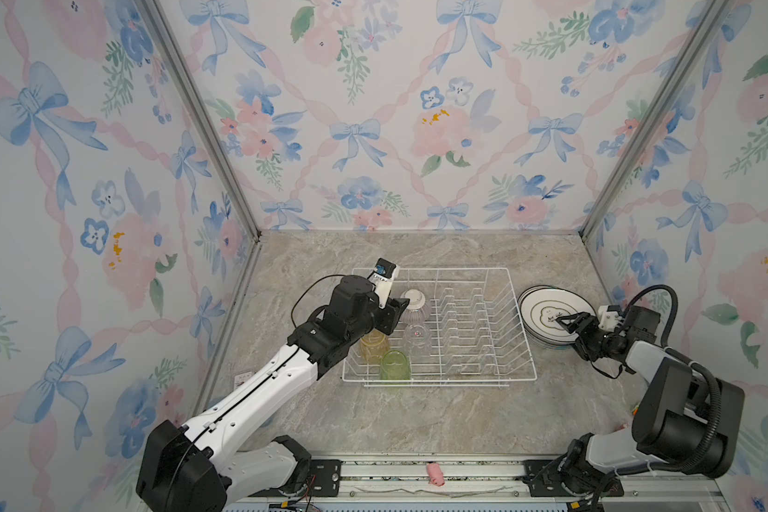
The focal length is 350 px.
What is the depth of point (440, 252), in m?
1.18
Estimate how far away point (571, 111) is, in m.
0.93
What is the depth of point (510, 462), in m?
0.79
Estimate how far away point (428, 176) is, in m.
1.10
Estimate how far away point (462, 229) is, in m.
1.26
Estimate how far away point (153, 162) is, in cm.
77.1
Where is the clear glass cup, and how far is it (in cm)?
(417, 337), 85.4 cm
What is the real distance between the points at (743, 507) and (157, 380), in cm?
125.1
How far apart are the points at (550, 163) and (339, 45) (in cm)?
67.9
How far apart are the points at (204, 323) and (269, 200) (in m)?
0.45
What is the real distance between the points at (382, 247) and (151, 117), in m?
0.70
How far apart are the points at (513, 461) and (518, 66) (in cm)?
93.6
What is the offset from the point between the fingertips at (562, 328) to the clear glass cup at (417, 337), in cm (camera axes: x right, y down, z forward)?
-39.2, 1.0, -7.2
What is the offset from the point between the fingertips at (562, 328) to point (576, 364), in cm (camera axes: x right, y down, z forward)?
3.8, 9.7, 0.1
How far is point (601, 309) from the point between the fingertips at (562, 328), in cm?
10.6
